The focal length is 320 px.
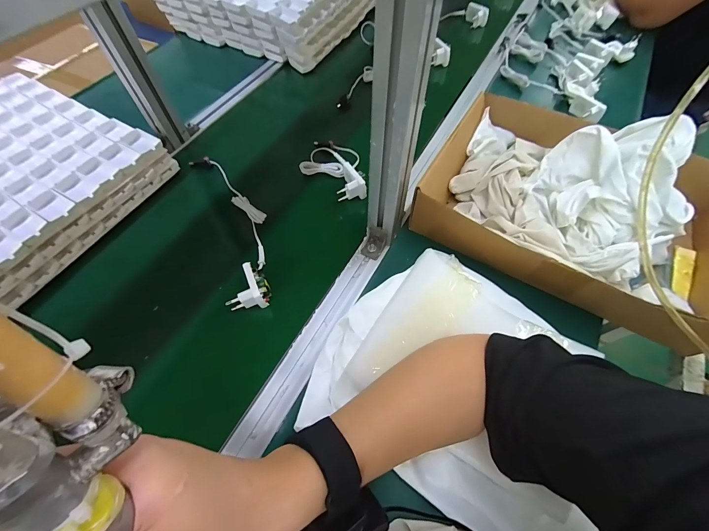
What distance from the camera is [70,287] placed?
47.1 centimetres

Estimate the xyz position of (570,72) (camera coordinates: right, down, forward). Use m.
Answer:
(0.474, -0.426, 0.703)

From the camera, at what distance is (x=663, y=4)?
0.828 metres

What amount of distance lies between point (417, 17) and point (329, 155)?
1.120 feet

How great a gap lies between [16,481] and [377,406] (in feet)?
0.626

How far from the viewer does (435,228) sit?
45.5cm

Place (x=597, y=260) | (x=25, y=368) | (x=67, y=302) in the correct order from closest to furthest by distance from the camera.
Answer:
(x=25, y=368), (x=597, y=260), (x=67, y=302)

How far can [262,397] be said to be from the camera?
0.379 m

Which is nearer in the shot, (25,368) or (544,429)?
(25,368)

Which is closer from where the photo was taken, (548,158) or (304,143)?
(548,158)

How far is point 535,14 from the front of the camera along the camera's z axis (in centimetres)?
91.9

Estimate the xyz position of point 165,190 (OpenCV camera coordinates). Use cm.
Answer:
(-34.2, -13.7, 58.0)

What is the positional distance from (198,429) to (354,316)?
312 millimetres

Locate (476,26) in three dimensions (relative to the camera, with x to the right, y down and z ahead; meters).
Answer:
(0.333, -0.654, 0.874)

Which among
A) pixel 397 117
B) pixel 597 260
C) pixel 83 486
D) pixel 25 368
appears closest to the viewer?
pixel 25 368

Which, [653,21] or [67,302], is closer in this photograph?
[67,302]

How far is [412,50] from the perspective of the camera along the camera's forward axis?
254 mm

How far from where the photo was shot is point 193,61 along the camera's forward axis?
0.839 meters

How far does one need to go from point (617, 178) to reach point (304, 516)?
0.497 metres

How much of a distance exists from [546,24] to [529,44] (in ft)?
0.586

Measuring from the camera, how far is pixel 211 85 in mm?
815

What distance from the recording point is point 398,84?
0.280 metres

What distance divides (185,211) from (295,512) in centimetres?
56.3
